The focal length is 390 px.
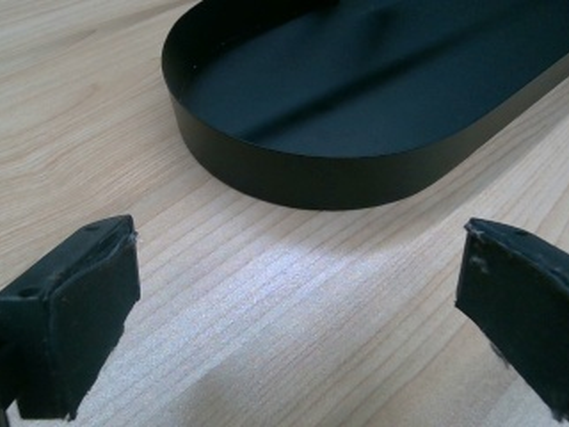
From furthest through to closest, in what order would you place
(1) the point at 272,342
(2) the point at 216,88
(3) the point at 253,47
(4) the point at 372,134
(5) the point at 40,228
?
(3) the point at 253,47 → (2) the point at 216,88 → (4) the point at 372,134 → (5) the point at 40,228 → (1) the point at 272,342

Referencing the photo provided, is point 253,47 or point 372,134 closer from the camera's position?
point 372,134

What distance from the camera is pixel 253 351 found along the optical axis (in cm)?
12.6

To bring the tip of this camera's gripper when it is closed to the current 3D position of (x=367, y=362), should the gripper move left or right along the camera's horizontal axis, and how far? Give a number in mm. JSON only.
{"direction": "right", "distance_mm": 23}

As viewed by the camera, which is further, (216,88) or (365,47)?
(365,47)

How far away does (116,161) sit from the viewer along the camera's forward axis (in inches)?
6.97

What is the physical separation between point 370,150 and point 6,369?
155 millimetres

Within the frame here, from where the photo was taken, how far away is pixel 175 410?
115 mm

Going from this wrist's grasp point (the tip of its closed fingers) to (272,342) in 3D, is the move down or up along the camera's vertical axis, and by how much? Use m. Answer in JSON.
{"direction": "down", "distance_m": 0.035}

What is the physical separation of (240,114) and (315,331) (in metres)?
0.113

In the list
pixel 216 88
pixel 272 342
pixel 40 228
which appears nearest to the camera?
pixel 272 342

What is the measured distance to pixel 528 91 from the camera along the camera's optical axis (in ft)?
0.562

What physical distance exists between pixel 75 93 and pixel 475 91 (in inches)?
8.45

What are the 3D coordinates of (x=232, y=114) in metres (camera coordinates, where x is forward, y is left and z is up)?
(0.192, 0.026, 0.049)

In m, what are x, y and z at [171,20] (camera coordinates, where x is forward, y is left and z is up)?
(0.255, 0.076, 0.130)

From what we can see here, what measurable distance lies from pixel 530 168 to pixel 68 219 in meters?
0.200

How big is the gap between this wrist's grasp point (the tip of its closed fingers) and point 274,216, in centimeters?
4.6

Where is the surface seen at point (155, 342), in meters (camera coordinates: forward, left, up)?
(0.127, 0.043, -0.043)

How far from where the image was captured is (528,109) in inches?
7.72

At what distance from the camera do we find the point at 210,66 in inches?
8.44

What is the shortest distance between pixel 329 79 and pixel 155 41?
0.116m

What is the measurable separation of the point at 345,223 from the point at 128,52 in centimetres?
17.6

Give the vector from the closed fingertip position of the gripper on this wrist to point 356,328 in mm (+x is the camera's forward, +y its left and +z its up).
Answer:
(17, -21, -31)

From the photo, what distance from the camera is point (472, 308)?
8.9 centimetres

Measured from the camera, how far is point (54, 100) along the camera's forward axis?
20.5 cm

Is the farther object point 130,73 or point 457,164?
point 130,73

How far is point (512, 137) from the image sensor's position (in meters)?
0.185
